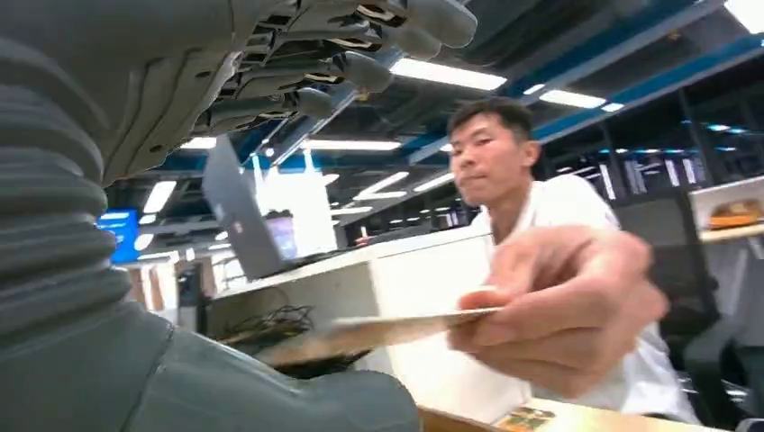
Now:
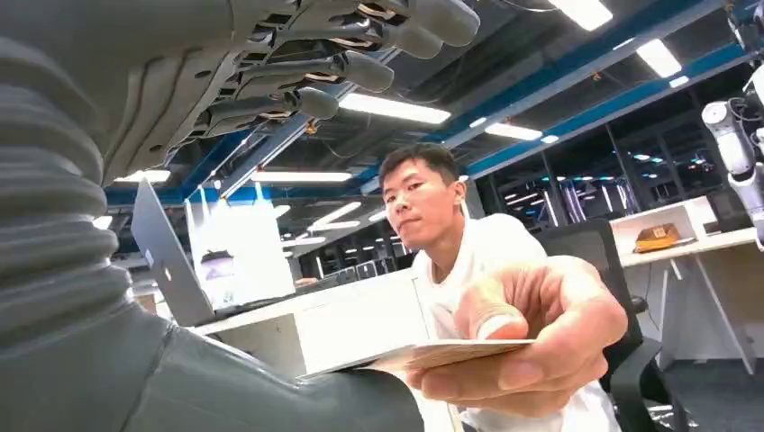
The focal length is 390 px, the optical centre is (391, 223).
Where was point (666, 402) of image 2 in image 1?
[743, 385]
